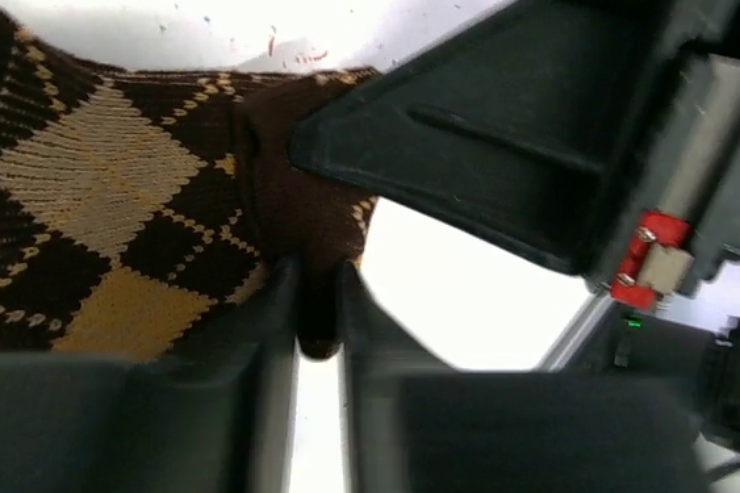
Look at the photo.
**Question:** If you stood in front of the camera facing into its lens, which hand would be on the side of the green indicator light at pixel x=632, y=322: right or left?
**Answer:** Left.

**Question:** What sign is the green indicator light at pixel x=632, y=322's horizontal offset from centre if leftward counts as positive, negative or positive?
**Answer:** Negative.

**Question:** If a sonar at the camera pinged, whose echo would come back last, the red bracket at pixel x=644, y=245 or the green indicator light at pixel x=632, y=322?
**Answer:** The green indicator light.

